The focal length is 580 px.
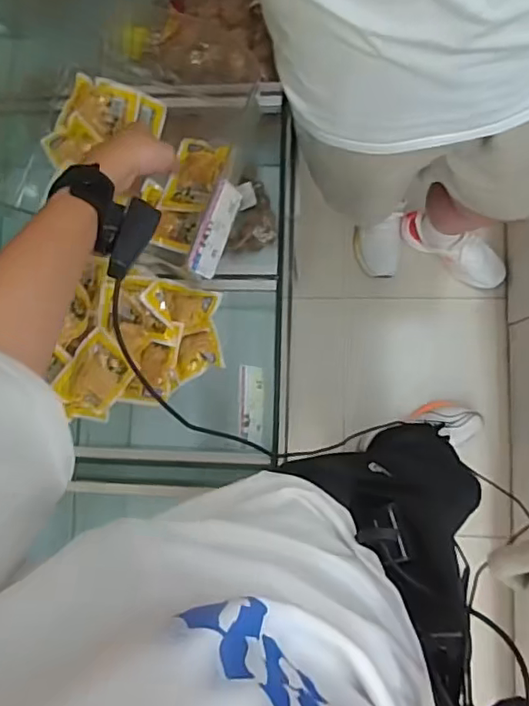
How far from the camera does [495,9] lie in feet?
1.757

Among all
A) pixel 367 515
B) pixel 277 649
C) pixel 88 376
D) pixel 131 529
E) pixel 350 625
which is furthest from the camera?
pixel 88 376

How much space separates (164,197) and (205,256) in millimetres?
134

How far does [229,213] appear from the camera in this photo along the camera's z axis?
0.637 m

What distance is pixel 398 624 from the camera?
1.594 feet

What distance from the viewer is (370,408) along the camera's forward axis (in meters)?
1.502

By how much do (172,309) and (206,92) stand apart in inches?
11.02

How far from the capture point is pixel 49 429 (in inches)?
13.36

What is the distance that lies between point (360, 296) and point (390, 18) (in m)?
0.939

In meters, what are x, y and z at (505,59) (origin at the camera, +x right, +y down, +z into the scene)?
(0.256, -0.313, 0.615)

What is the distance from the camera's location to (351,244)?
4.747ft

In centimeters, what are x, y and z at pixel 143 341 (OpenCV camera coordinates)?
(-14.0, -1.4, 66.0)

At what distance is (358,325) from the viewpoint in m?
1.482

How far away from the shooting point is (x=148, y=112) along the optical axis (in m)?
0.707

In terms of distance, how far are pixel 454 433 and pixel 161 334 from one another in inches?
36.93

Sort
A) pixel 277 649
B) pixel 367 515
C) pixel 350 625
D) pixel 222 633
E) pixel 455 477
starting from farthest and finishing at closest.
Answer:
1. pixel 455 477
2. pixel 367 515
3. pixel 350 625
4. pixel 277 649
5. pixel 222 633

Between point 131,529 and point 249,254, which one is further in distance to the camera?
point 249,254

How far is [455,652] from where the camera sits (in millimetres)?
567

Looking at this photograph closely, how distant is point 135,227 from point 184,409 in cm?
44.7

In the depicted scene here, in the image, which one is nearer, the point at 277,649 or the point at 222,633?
the point at 222,633

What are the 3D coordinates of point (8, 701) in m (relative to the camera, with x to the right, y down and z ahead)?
(-0.072, 0.097, 0.160)

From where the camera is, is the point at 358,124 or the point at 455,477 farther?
the point at 455,477

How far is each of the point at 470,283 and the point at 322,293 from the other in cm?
36.4
